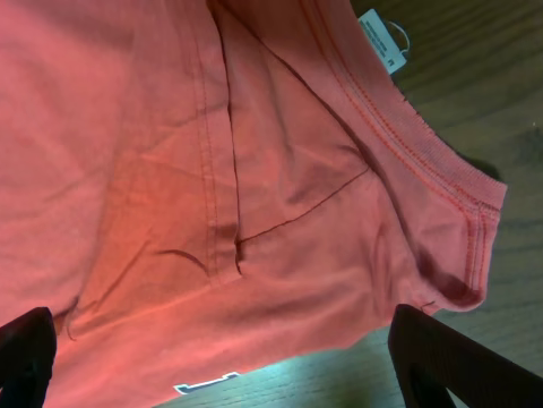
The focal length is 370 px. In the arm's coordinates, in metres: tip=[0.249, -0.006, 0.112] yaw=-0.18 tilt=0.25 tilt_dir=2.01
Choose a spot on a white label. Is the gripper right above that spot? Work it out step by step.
White label: pixel (393, 58)
Going straight down, the gripper lands at: (252, 215)
Offset right in the picture: about 0.069 m
Offset up in the picture: about 0.086 m
Picture right, in the arm's axes = (cos(yaw), sin(yaw)) = (cos(-0.18), sin(-0.18)) = (0.984, -0.179)
Picture up, in the arm's axes = (-sin(yaw), cos(yaw)) = (0.179, 0.984)
Move = offset right * picture right + offset up * picture up = 0.069 * (0.984, -0.179) + 0.086 * (0.179, 0.984) = (0.083, 0.072) m
Target = tip + move = (0.249, -0.006) + (0.083, 0.072) = (0.332, 0.066) m
Length of the move = sqrt(0.083^2 + 0.072^2) = 0.110 m
Lined up (within 0.02 m)? 0.110 >= 0.02, so no
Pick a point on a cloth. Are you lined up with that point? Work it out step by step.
Cloth: pixel (158, 166)
Going straight down, the gripper lands at: (252, 215)
Offset right in the picture: about -0.056 m
Offset up in the picture: about 0.027 m
Picture right, in the arm's axes = (cos(yaw), sin(yaw)) = (cos(-0.18), sin(-0.18)) = (0.984, -0.179)
Picture up, in the arm's axes = (-sin(yaw), cos(yaw)) = (0.179, 0.984)
Move = offset right * picture right + offset up * picture up = -0.056 * (0.984, -0.179) + 0.027 * (0.179, 0.984) = (-0.050, 0.037) m
Target = tip + move = (0.249, -0.006) + (-0.050, 0.037) = (0.199, 0.031) m
Length of the move = sqrt((-0.050)^2 + 0.037^2) = 0.062 m
Lined up (within 0.02 m)? 0.062 >= 0.02, so no
